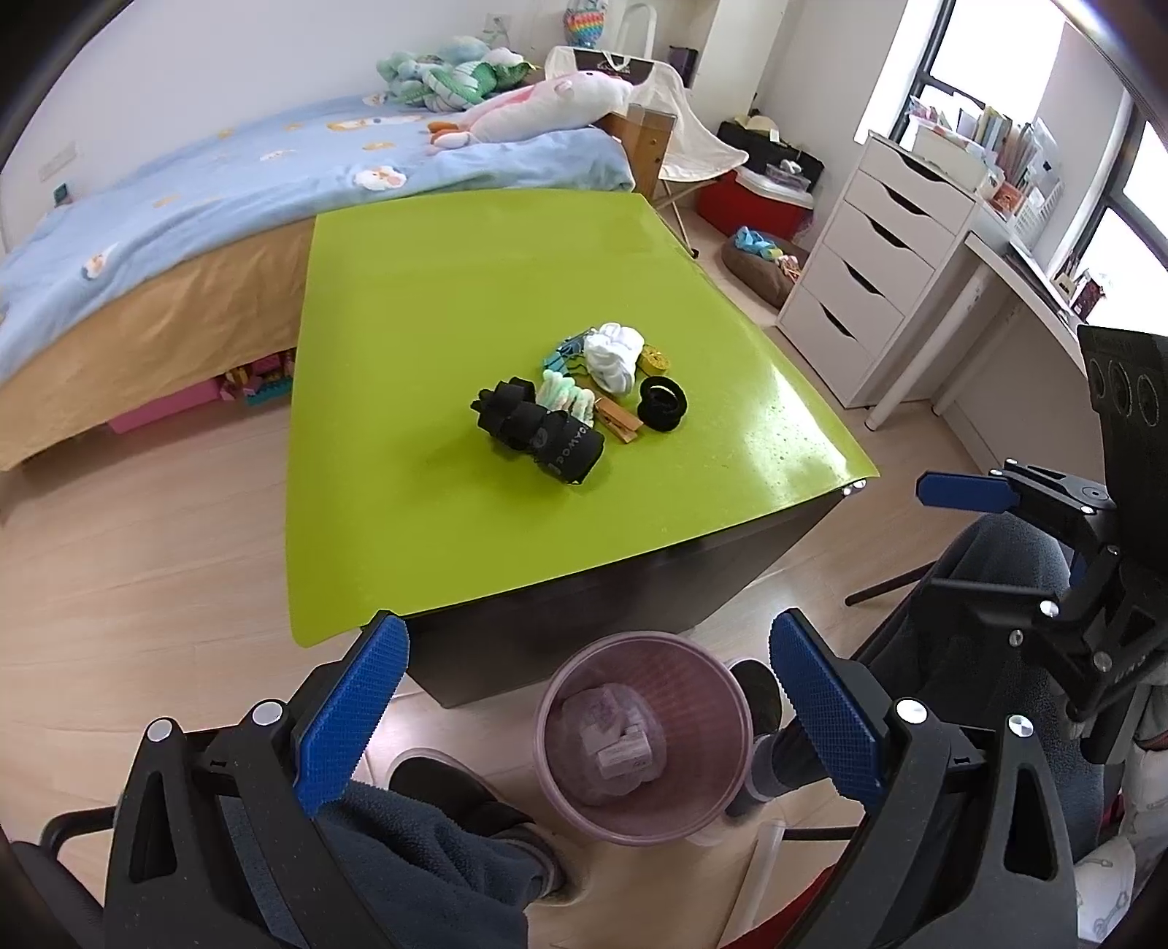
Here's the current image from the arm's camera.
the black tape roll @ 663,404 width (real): 4 centimeters
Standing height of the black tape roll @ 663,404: 2 centimeters
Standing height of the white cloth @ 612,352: 4 centimeters
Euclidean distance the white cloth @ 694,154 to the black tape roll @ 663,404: 137 centimeters
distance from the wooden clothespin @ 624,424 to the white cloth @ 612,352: 5 centimeters
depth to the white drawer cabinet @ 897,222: 71 centimeters
